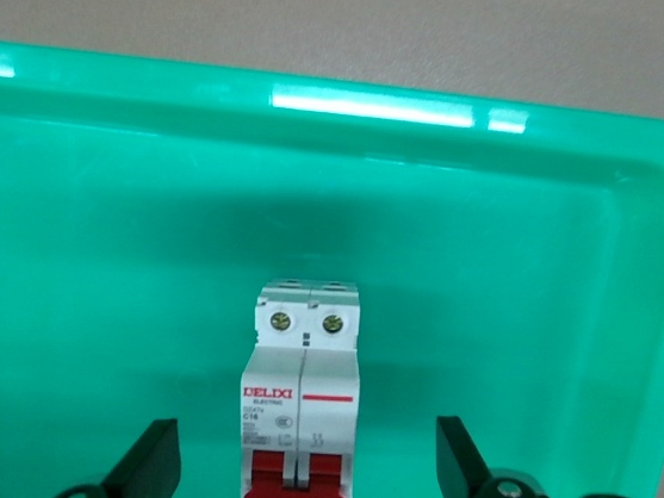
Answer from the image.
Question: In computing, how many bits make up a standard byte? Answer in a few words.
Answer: Eight bits

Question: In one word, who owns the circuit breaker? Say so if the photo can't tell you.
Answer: Unknown

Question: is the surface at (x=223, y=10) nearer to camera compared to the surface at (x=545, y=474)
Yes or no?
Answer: yes

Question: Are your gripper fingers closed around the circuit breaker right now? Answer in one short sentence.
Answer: No, the fingers are open on either side of it.

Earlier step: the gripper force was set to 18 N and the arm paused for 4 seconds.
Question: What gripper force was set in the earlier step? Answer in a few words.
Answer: 18 N

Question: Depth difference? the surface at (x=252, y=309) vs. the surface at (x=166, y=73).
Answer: 44mm

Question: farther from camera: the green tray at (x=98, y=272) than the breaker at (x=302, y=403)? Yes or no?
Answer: yes

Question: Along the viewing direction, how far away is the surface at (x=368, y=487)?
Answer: 215mm

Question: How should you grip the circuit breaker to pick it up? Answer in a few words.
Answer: Gently, by its plastic sides

